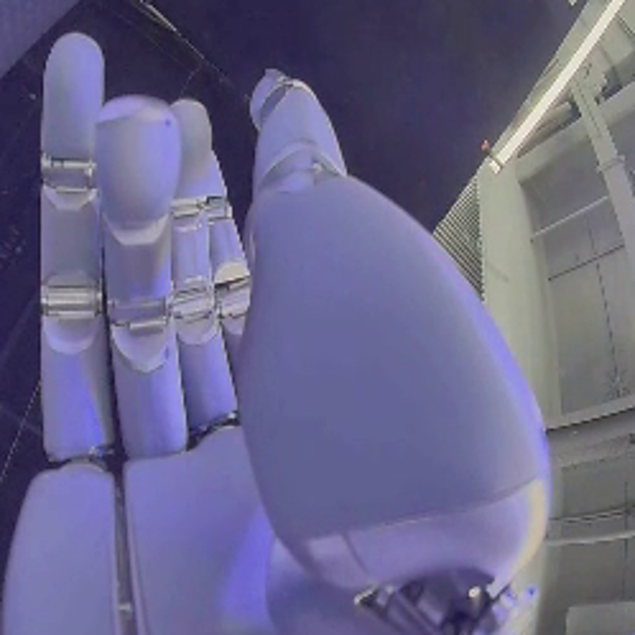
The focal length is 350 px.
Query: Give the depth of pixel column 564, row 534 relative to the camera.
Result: 183 cm
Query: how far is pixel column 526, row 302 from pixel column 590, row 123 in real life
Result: 117 cm
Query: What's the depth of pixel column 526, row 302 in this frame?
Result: 224 cm
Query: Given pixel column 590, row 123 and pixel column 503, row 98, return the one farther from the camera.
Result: Pixel column 590, row 123
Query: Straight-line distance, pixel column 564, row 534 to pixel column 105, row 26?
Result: 304 cm
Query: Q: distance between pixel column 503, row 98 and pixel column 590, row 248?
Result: 211 cm
